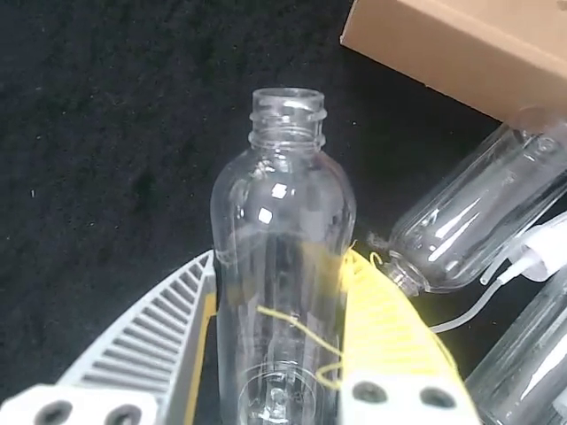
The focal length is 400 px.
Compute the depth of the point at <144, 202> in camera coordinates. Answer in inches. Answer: The depth is 8.0 inches.
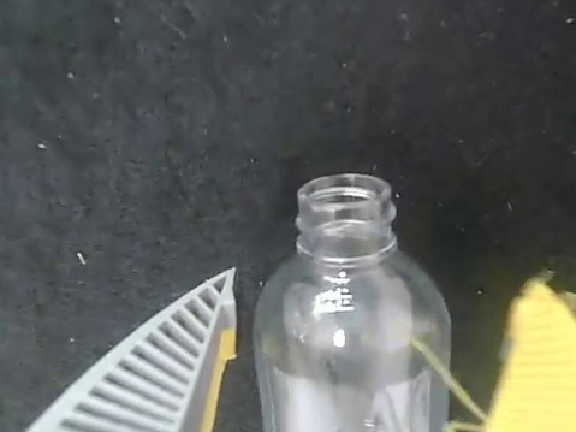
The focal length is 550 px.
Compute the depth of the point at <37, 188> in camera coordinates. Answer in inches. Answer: The depth is 5.0 inches.
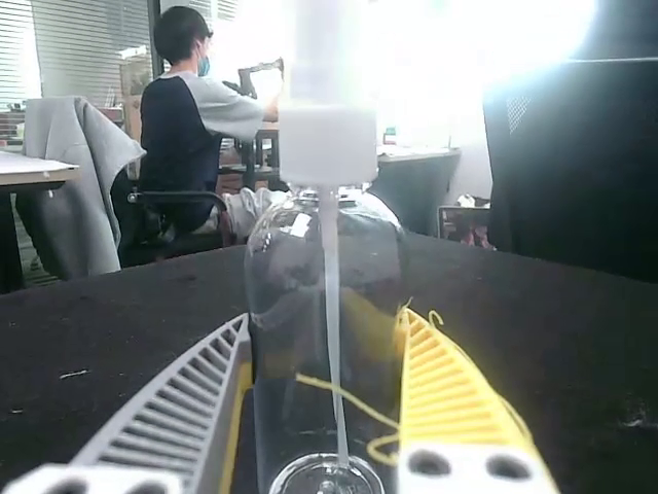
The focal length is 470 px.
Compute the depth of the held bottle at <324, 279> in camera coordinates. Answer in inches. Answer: The depth is 4.0 inches.
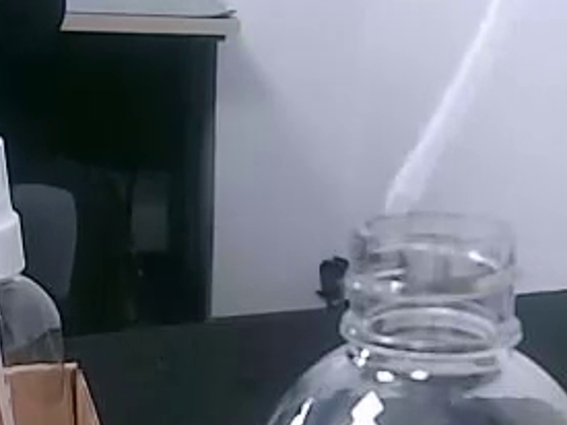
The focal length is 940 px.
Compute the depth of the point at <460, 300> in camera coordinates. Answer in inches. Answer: The depth is 4.3 inches.
